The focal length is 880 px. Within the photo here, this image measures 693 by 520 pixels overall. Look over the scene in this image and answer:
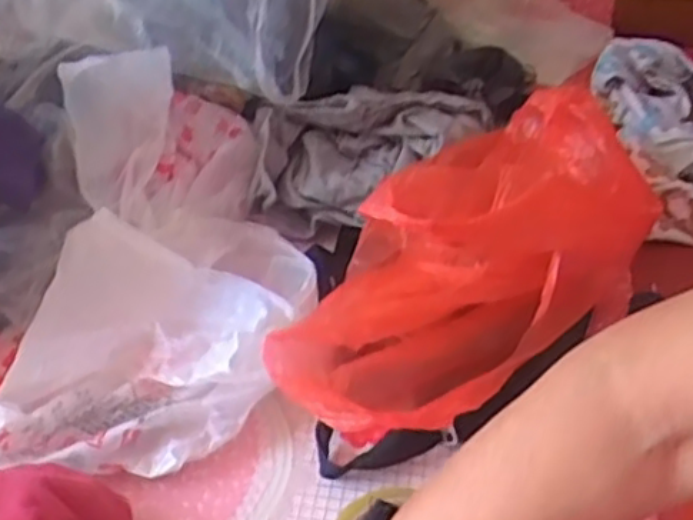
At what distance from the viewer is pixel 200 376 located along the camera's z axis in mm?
715

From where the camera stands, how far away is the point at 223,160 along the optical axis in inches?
34.38

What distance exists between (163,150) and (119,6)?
0.513ft

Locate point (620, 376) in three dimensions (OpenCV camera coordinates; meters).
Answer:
(0.110, 0.047, 0.351)

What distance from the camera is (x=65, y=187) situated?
855 mm

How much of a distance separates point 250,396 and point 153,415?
0.262 ft

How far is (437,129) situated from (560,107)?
15.2 centimetres

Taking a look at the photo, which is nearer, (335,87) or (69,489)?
(69,489)

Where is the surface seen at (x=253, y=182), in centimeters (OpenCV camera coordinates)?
(-9.6, -8.1, 90.9)

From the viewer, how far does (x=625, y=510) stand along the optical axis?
1.218 feet

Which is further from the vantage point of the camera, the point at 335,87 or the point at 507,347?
the point at 335,87

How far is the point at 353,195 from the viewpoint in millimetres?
880

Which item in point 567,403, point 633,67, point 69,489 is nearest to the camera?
point 567,403

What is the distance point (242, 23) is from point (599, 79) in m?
0.457

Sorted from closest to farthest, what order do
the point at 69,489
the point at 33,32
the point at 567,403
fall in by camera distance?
the point at 567,403
the point at 69,489
the point at 33,32

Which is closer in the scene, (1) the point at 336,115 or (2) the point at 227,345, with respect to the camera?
(2) the point at 227,345

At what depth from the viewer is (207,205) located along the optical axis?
0.873m

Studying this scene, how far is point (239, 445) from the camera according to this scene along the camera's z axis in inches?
28.70

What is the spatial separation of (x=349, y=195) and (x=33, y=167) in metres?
0.305

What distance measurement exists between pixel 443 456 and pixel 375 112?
1.289 feet

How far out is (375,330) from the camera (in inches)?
26.25

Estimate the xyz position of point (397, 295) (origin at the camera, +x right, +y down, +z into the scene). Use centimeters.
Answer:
(4.0, 2.7, 68.8)

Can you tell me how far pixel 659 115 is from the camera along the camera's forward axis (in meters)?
1.011
